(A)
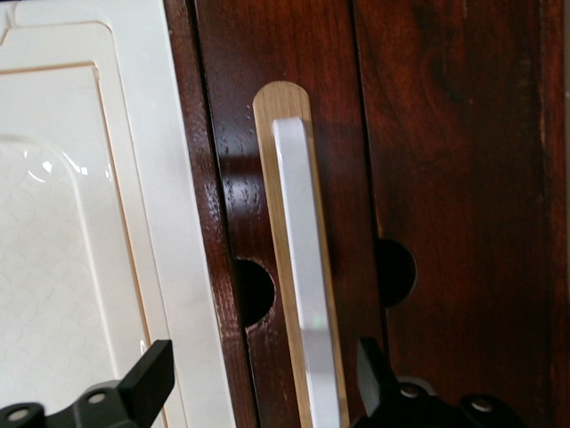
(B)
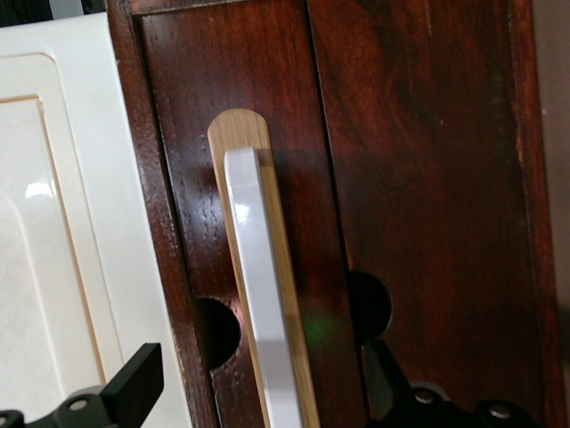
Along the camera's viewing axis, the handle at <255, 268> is 14.4 cm out.
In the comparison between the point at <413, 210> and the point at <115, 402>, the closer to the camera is the point at <115, 402>.
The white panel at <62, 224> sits 17.3 cm from the camera.
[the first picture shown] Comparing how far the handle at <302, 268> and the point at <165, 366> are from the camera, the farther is the handle at <302, 268>.
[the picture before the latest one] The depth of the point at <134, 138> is 18.1 cm.
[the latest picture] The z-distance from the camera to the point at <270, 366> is 15.0 cm.
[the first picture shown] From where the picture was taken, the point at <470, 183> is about 18.7 cm away.
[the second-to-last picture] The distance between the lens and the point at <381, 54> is 17.6 cm.
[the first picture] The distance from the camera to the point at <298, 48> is 17.5 cm.
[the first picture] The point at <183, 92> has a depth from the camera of 17.7 cm.
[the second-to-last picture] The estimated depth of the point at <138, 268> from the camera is 19.2 cm.
